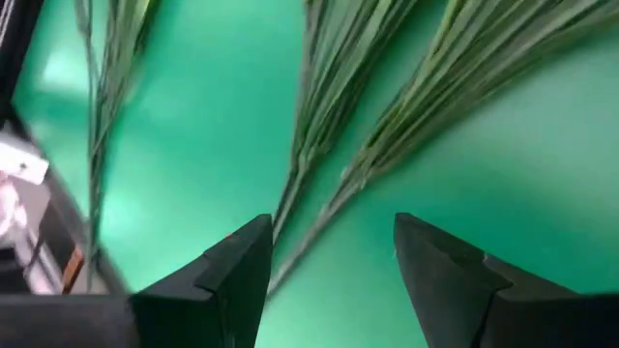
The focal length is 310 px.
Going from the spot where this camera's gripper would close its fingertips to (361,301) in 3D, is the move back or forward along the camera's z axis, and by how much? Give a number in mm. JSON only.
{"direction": "forward", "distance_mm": 30}

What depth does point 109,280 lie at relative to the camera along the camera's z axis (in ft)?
0.753

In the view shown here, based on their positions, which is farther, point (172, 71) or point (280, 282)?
point (172, 71)

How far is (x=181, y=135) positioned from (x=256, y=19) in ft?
0.275

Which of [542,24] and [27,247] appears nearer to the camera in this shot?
[542,24]

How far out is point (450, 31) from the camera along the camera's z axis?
115mm

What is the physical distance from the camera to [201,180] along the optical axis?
0.614ft

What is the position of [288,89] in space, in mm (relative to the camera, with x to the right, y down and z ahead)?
(-10, -42, 159)

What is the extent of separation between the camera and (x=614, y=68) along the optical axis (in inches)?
3.92

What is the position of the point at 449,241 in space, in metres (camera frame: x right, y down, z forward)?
(0.035, 0.017, 0.077)

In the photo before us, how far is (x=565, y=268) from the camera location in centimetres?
10.4

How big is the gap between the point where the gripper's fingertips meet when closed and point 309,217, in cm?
4.4

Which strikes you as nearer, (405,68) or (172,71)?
(405,68)

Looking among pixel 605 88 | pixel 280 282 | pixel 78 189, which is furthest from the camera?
pixel 78 189

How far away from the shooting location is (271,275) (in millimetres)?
75

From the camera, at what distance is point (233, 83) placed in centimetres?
17.7

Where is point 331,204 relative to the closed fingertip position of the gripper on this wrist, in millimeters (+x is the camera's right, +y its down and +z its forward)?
(0, -3, 37)

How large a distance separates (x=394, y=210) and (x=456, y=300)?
6.7cm

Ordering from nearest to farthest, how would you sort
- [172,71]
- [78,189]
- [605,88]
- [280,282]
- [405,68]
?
[605,88]
[405,68]
[280,282]
[172,71]
[78,189]

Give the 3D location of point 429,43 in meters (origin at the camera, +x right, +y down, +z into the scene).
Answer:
(0.050, -0.053, 0.127)

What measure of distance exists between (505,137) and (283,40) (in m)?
0.112

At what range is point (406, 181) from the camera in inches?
5.13

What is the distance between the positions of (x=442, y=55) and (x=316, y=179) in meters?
0.074

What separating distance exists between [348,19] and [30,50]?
0.332 metres

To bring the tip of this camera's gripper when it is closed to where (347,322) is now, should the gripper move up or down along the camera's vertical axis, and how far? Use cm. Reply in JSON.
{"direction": "down", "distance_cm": 5.0}

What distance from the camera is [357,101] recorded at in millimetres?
141

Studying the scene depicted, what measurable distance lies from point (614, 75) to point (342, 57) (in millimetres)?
93
